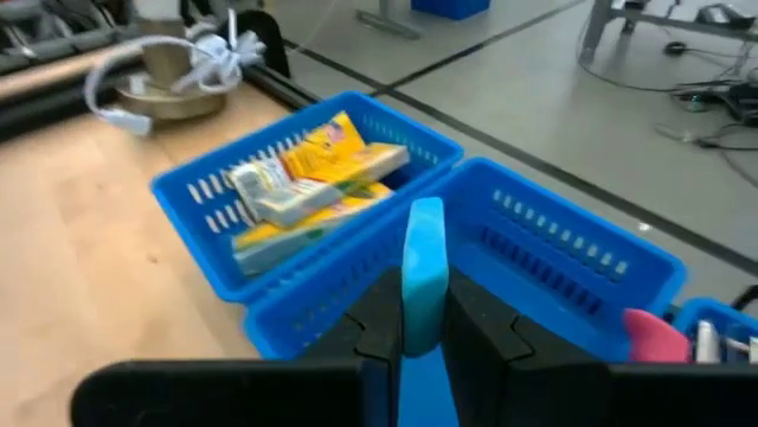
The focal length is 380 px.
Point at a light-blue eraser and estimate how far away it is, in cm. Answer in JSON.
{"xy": [424, 253], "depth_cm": 9.5}
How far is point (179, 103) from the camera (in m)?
0.349
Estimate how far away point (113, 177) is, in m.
0.320
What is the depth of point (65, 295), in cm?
23.6
